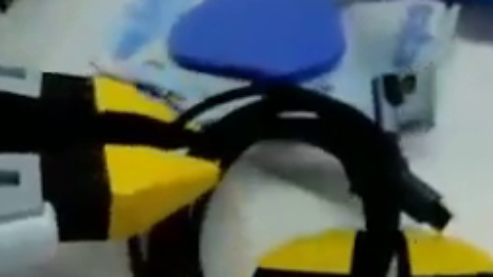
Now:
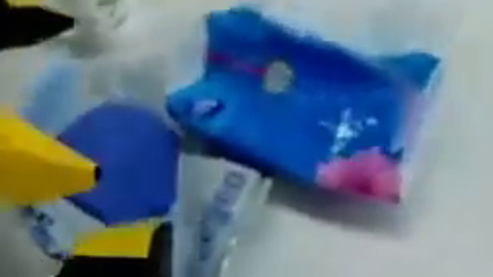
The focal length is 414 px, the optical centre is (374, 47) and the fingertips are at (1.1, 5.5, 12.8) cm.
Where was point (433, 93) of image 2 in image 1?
out of view
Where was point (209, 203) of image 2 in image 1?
[398, 33]
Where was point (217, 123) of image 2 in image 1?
out of view
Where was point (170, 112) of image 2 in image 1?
out of view
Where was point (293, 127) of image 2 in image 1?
out of view
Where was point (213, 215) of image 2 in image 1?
[407, 40]
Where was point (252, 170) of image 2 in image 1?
[436, 1]
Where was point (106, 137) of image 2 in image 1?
[249, 7]
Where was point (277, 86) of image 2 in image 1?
out of view
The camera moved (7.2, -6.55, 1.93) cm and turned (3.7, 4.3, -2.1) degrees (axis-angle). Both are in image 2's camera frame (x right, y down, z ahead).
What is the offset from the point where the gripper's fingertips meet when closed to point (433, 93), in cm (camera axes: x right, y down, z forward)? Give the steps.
In image 1: out of view, so can't triangulate
Depth ≈ 17.7 cm
Right of the camera = (x − centre x) × depth ÷ focal length = (433 − 374) × 17.7 ÷ 414 = 2.5 cm
Down from the camera = (y − centre y) × depth ÷ focal length = (93 − 47) × 17.7 ÷ 414 = 2.0 cm
Offset = (right, down, depth) − fingertips = (2.5, 2.0, 17.7) − (1.1, 5.5, 12.8) = (1.4, -3.5, 4.9) cm
Between the fingers? no
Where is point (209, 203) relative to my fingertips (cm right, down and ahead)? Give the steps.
In image 1: (398, 33)
Lens distortion: too large to triangulate
Depth ≈ 17.0 cm
Right of the camera ≈ -7.6 cm
Down from the camera ≈ 7.2 cm
Offset = (right, down, depth) − fingertips = (-7.6, 7.2, 17.0) − (1.1, 5.5, 12.8) = (-8.7, 1.7, 4.2) cm
Between the fingers? no
